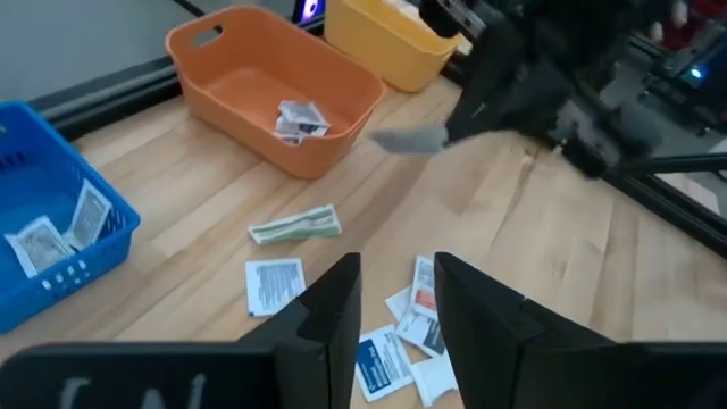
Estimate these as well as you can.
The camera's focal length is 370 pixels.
If the gripper were to line up with the blue bin located at column 43, row 168, would it shift left or right?
a) right b) left
b
Is the small packet located at column 41, row 249 beyond where the jaws end up after a 13 inches advance along their pointing direction?
a) Yes b) No
b
Say whether the orange bin located at column 264, row 64 is less than 40 inches from the pincer tips.
a) No b) Yes
b
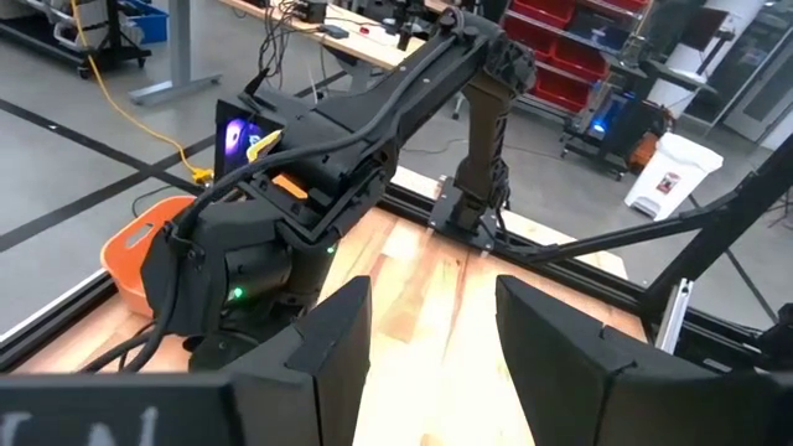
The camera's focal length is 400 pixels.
If the gripper were to line up with the orange bin located at column 125, row 249, would it shift left or right?
a) left b) right
a
Is the orange bin located at column 125, row 249 beyond where the jaws end up after a 5 inches advance along their pointing direction?
a) No b) Yes
b
